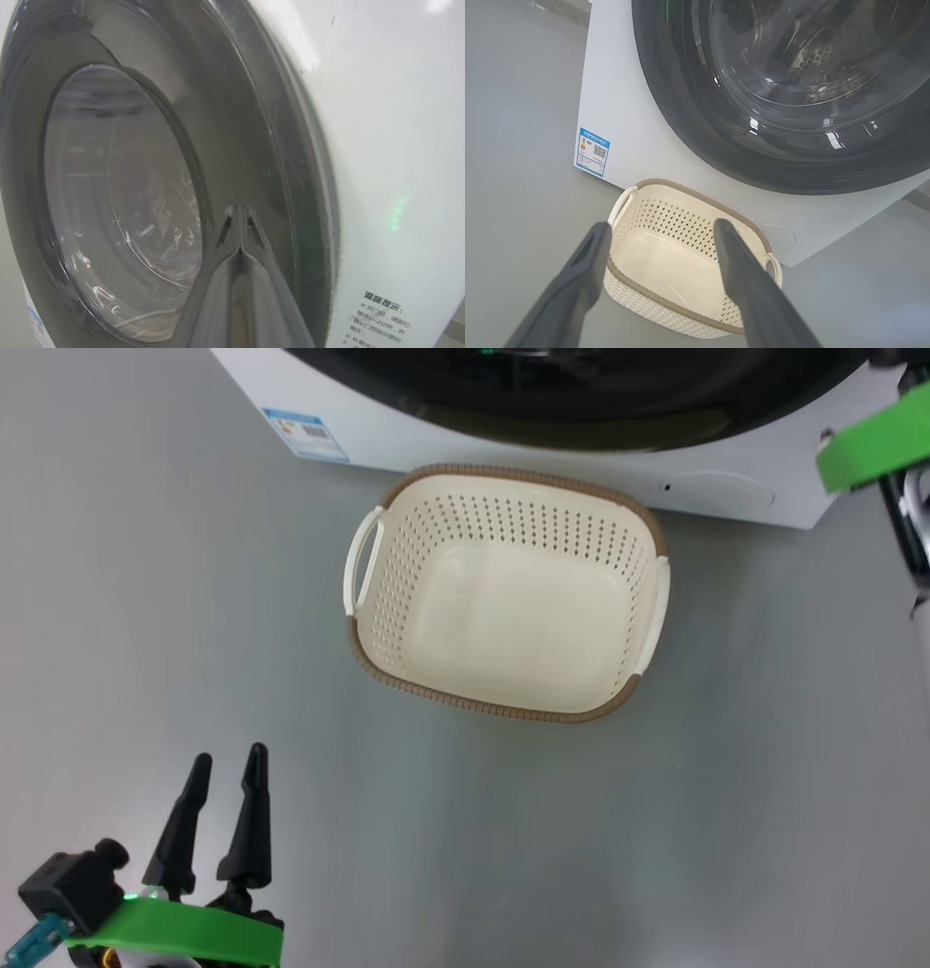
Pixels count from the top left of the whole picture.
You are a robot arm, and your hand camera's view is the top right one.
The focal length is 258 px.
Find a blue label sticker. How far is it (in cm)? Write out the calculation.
Position in the image: (593, 151)
Edge pixels: (577, 149), (607, 155)
Size in pixels = √((607 - 577)² + (155 - 149)²) = 31 px
Physical size ≈ 6.5 cm
Depth = focal length × physical size / size in pixels = 258 × 6.5 / 31 = 54.1 cm
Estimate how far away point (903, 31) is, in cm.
29.6
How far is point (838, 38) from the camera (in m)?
0.325
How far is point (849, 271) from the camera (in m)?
0.701
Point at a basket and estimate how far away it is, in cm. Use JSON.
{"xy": [670, 309], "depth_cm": 32.4}
